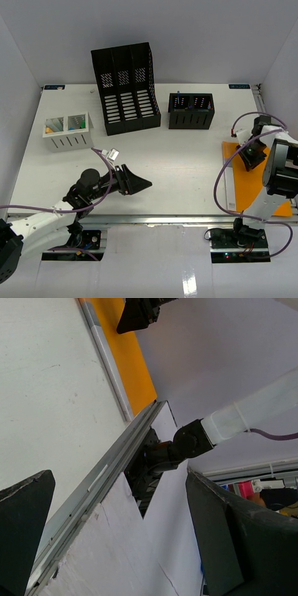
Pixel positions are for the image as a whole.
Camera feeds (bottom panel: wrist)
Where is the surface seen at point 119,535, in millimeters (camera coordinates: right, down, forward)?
(-48, 142, 389)

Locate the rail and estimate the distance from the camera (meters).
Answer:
(114, 462), 0.435 meters

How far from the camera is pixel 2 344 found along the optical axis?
0.263 meters

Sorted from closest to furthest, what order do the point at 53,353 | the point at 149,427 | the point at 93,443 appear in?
the point at 53,353
the point at 93,443
the point at 149,427

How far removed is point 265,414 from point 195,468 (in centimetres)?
46.9

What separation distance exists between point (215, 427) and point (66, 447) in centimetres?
26.5

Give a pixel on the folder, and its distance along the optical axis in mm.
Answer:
(129, 360), 568 mm

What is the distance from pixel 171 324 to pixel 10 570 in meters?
0.691

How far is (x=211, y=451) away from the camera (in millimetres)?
824

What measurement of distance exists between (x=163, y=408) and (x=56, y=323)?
0.419m

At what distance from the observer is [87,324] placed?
1.451 feet

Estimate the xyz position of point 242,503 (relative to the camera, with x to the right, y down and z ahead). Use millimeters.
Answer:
(35, 22, 95)

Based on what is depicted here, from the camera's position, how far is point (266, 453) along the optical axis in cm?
78.2

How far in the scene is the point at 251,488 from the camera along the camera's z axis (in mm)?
1516

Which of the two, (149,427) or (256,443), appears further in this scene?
(256,443)

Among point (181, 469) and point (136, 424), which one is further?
point (181, 469)

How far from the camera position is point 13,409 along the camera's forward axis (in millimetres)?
258

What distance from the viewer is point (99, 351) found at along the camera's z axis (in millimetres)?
460

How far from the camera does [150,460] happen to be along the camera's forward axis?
0.515m
